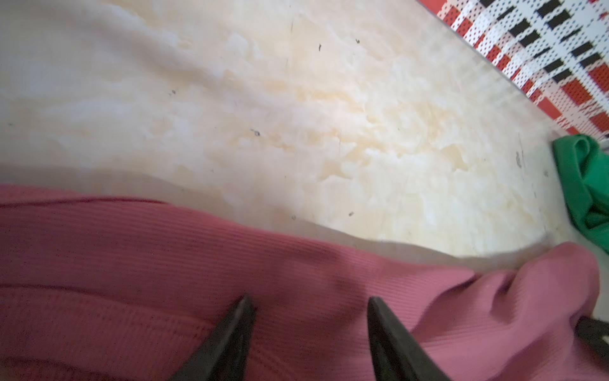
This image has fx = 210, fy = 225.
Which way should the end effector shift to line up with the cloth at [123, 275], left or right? left
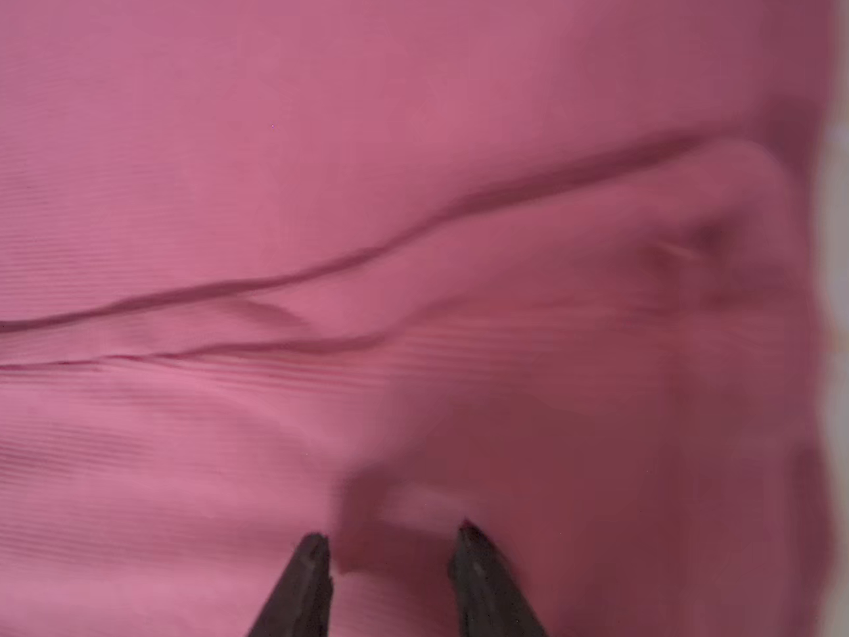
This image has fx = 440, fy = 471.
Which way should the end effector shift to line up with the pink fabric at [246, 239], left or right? left
